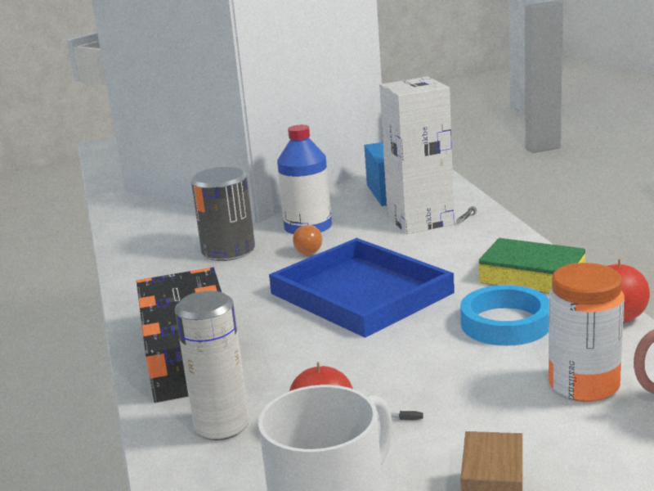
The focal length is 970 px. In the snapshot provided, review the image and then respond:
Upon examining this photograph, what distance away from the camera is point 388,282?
1187mm

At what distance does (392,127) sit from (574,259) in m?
0.309

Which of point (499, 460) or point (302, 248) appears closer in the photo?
point (499, 460)

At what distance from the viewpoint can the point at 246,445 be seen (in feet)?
2.950

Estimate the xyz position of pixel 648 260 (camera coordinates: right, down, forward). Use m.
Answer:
(0.923, 0.043, 2.788)

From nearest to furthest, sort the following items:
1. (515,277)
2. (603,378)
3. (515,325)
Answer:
(603,378), (515,325), (515,277)

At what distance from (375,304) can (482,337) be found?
15.2 cm

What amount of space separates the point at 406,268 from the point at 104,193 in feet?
2.040

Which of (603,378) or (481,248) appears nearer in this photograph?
(603,378)

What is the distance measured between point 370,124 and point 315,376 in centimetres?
75.8

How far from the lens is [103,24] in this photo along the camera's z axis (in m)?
1.478

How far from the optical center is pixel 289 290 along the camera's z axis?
115.7 cm

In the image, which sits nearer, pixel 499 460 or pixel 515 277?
pixel 499 460

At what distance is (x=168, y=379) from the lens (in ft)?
3.195

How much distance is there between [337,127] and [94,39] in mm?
438

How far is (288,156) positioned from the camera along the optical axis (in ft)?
4.347

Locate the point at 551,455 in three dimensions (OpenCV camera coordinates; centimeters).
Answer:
(19.6, 18.3, 84.7)

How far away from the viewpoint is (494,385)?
958mm

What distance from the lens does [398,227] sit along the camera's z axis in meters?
1.353

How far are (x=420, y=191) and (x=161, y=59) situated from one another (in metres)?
0.433

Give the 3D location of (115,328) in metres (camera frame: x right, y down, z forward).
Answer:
(-0.248, 0.097, 1.141)

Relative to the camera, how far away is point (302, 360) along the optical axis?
1.035 m

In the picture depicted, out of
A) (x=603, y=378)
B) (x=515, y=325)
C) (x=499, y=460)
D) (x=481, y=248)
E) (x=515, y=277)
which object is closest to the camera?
(x=499, y=460)
